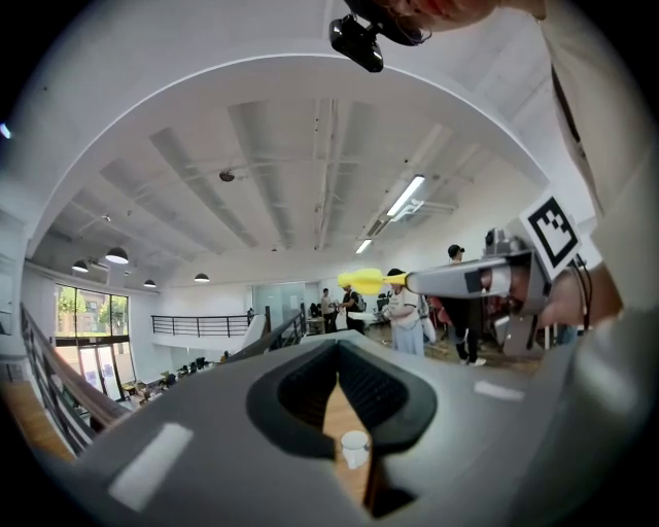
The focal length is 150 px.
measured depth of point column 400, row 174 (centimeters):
273.0
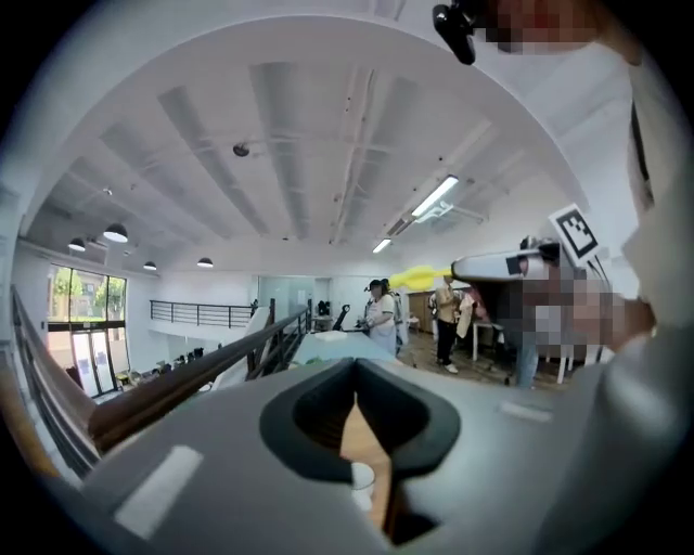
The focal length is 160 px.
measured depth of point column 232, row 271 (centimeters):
520.4
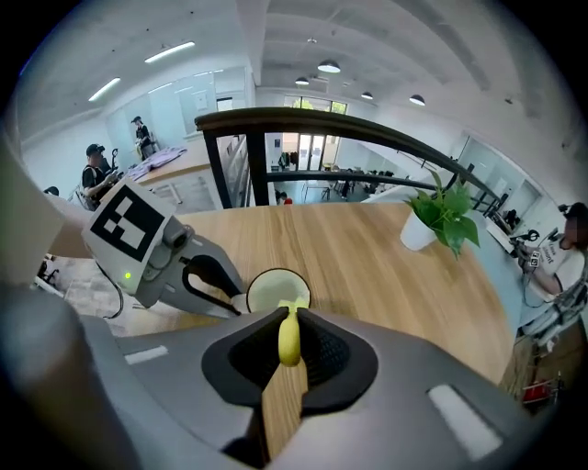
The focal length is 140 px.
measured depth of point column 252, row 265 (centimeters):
29.3
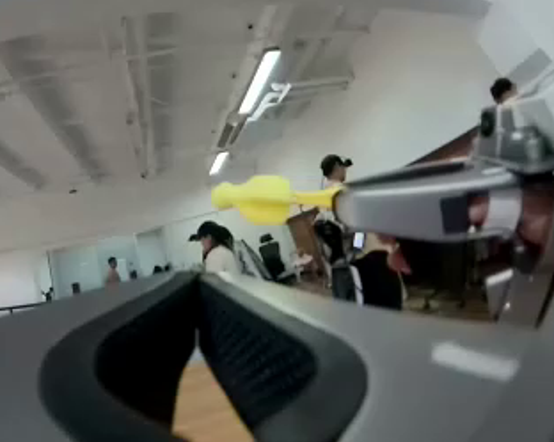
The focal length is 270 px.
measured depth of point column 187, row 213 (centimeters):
630.0
